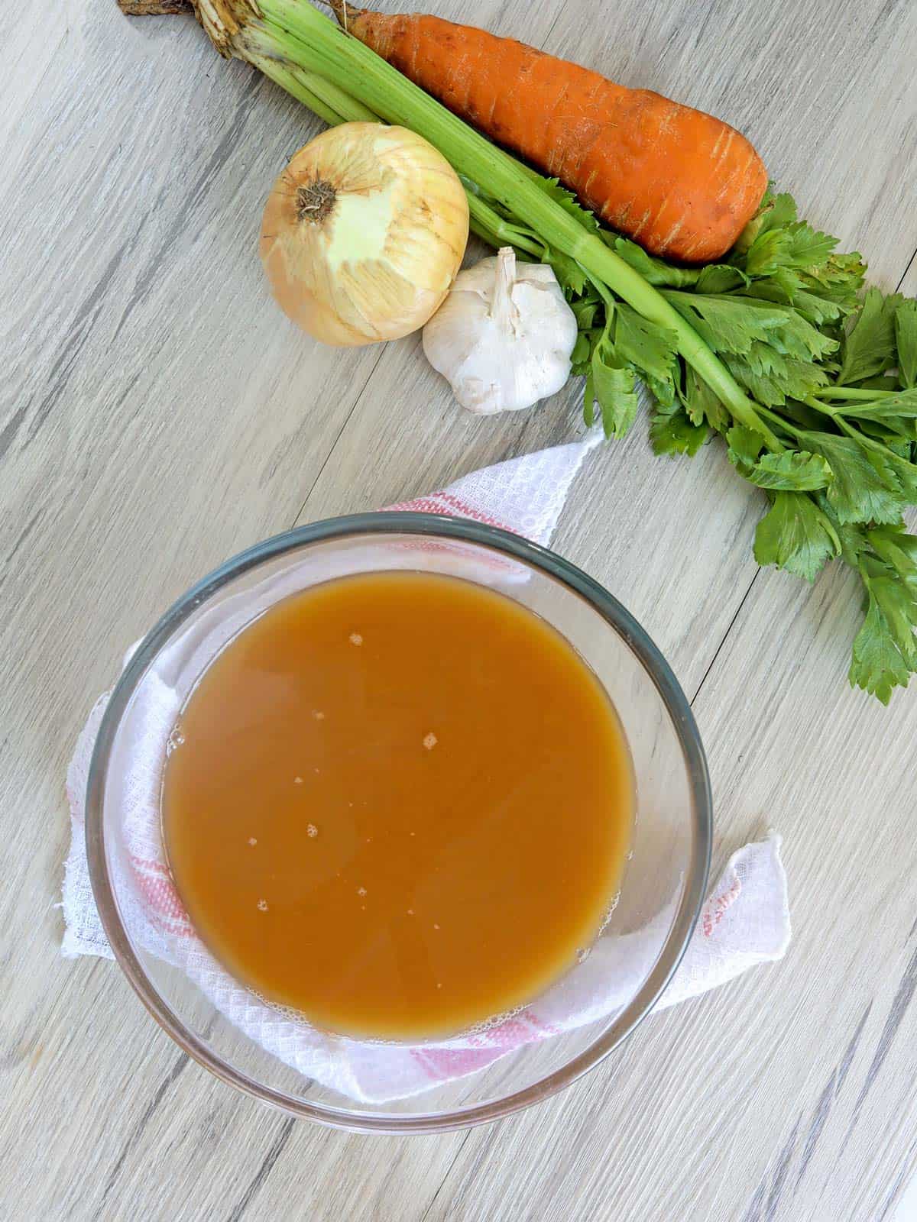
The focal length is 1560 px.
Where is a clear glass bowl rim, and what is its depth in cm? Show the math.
Position in the image: (614, 622)
Opposite edges: (238, 1087), (565, 564)
Size in pixels = √((565 - 238)² + (1087 - 564)²) = 617 px
True size ≈ 20.3 cm
Distance = focal length · true size / size in pixels = 1560 · 20.3 / 617 = 51.3 cm
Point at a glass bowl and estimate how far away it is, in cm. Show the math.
Position in the image: (296, 1045)
Opposite edges: (91, 855), (707, 820)
Size in pixels = √((707 - 91)² + (855 - 820)²) = 617 px
True size ≈ 21.2 cm
Distance = focal length · true size / size in pixels = 1560 · 21.2 / 617 = 53.6 cm
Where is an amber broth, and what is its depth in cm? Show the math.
Position in the image: (397, 806)
Opposite edges: (170, 858), (625, 755)
Size in pixels = √((625 - 170)² + (858 - 755)²) = 467 px
True size ≈ 16.0 cm
Distance = focal length · true size / size in pixels = 1560 · 16.0 / 467 = 53.4 cm
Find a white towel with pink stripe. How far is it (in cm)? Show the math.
Position in the image: (596, 983)
Opposite edges: (67, 953), (776, 836)
Size in pixels = √((776 - 67)² + (953 - 836)²) = 719 px
True size ≈ 25.3 cm
Distance = focal length · true size / size in pixels = 1560 · 25.3 / 719 = 54.9 cm
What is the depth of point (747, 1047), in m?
0.609
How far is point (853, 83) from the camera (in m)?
0.604
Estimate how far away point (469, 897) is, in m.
0.535
